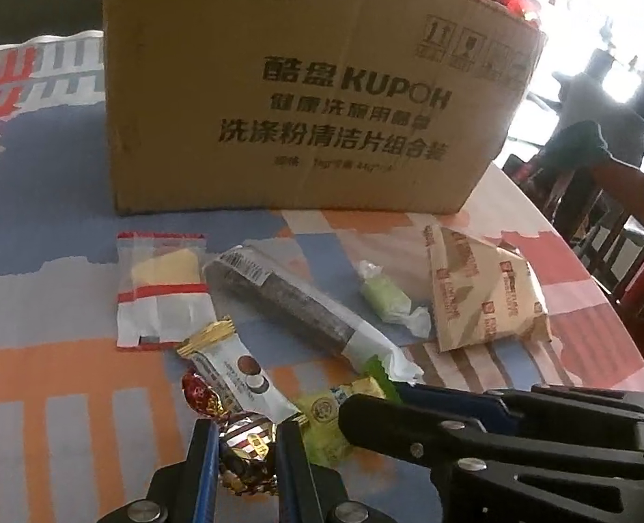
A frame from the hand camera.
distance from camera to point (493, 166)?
~16 inches.

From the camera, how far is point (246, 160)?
~8 inches.

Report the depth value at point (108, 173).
~9 inches.

